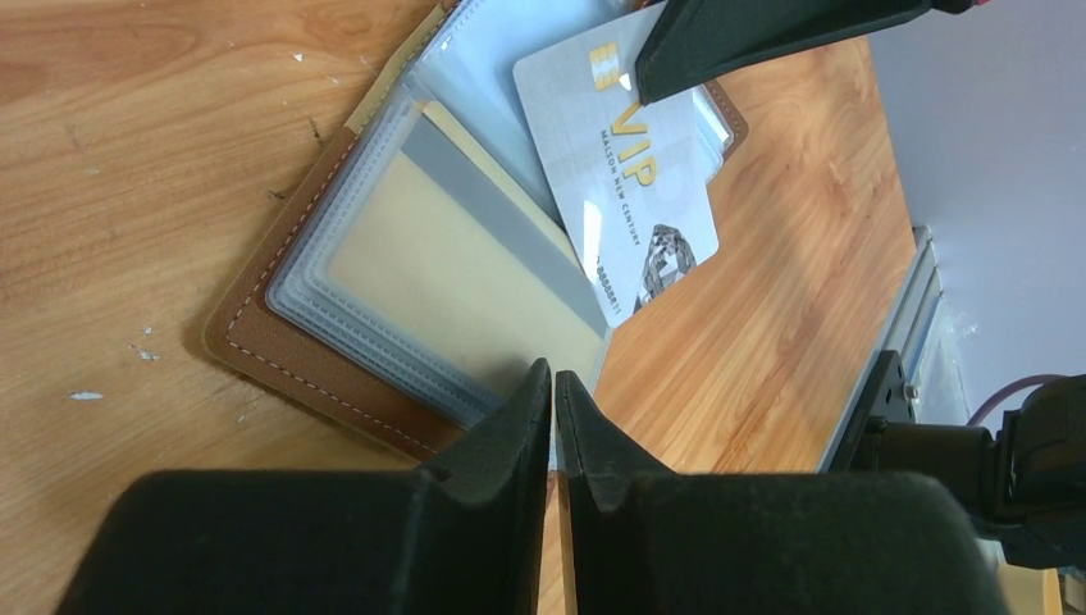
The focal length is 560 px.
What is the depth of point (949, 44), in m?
0.461
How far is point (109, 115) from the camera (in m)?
0.101
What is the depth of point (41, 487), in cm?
9.1
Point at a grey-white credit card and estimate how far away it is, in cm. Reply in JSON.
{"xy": [616, 146], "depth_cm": 16.1}
